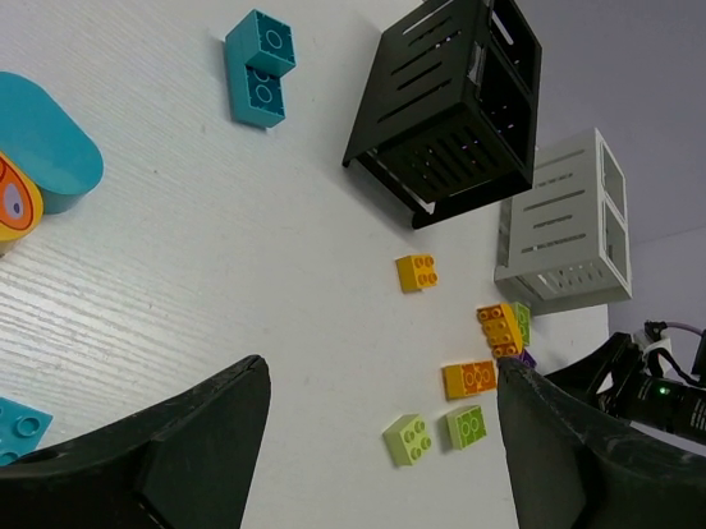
Query: If the gripper pushed the teal rounded lego at (44, 141) sideways away from itself, which way would the teal rounded lego at (44, 141) slide, right or left, from the camera's view?
Result: left
Query: If you cut the picture in two and binned the half with the teal rounded lego at (44, 141), which half, left or right, did you bin?
Result: left
